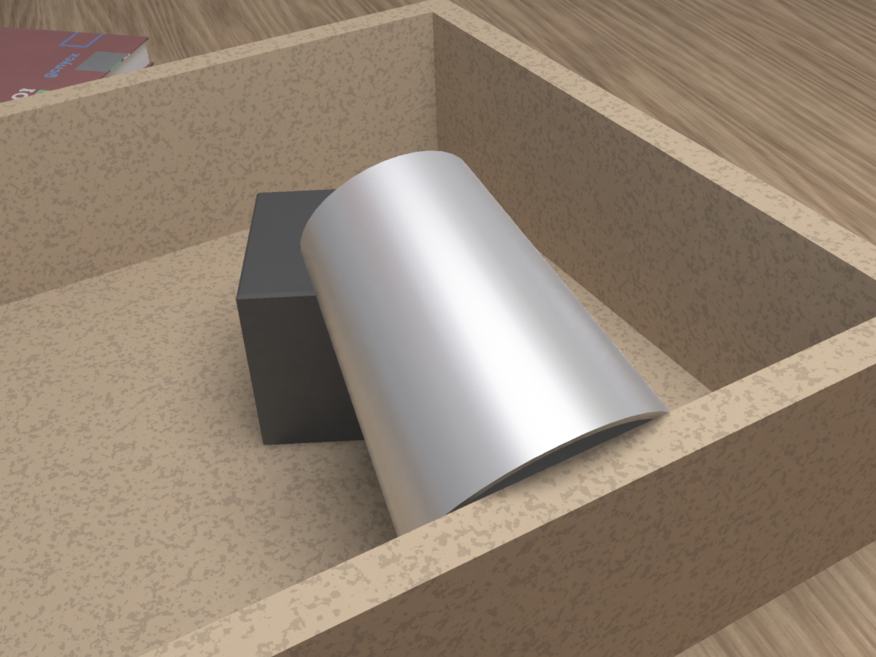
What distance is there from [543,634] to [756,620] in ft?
0.255

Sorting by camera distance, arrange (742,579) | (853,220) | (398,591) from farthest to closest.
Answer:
(853,220), (742,579), (398,591)

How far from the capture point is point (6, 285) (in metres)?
0.385

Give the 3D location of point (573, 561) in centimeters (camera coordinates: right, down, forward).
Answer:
(2.8, 4.8, 21.2)

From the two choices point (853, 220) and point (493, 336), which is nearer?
point (493, 336)

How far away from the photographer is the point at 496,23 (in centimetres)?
60.3

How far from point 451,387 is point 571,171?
17.3 centimetres

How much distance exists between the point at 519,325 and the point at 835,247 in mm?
105

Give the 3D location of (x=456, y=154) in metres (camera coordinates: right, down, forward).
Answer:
(0.008, -0.074, 0.440)

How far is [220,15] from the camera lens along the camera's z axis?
628 millimetres

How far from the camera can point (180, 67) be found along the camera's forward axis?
1.248 ft

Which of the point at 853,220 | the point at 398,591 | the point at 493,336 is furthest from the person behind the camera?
the point at 853,220

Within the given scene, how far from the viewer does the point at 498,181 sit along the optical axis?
0.415 meters

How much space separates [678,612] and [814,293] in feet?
0.312

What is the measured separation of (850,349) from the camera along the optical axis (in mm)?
238

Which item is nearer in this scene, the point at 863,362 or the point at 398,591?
the point at 398,591

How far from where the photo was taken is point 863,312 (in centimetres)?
26.7

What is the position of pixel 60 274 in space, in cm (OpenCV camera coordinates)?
(-14.4, -2.1, 39.4)

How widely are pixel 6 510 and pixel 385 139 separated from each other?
0.708 ft

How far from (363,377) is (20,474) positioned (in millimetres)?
145

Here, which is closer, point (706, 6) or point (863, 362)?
point (863, 362)

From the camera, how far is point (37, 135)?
0.362 meters

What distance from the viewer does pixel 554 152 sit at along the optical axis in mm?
371
